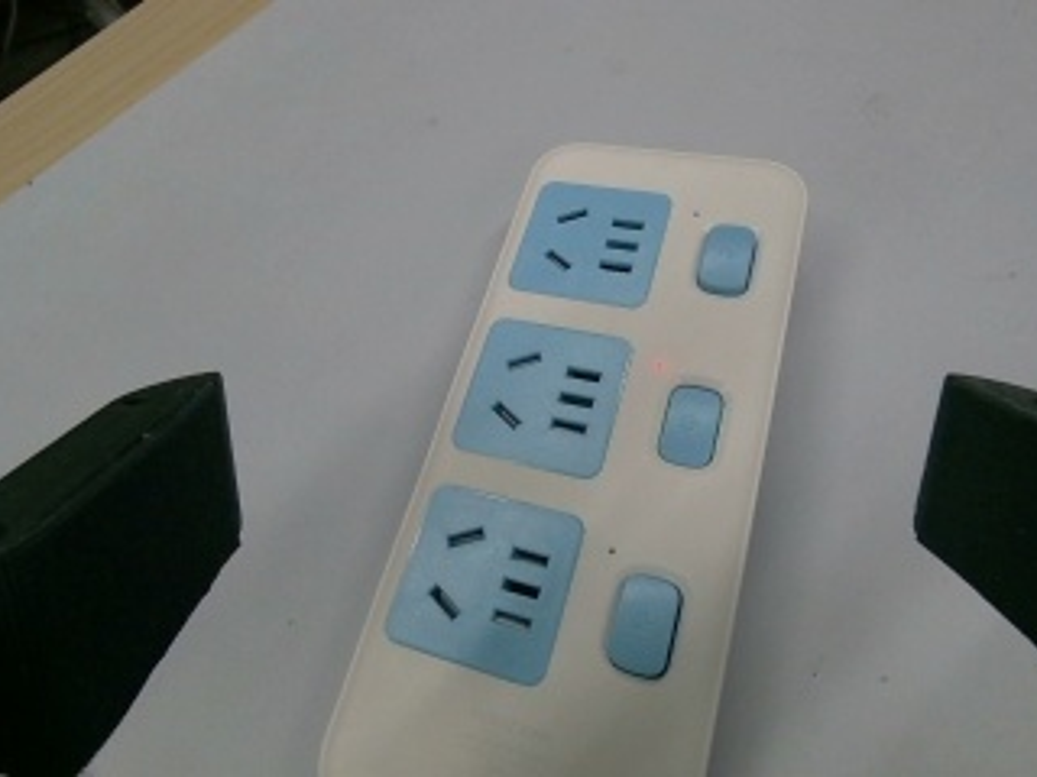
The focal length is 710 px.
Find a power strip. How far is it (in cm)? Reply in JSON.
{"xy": [575, 471], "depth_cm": 15.0}
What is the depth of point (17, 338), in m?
0.233
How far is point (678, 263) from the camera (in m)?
0.168
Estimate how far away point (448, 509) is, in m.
0.151
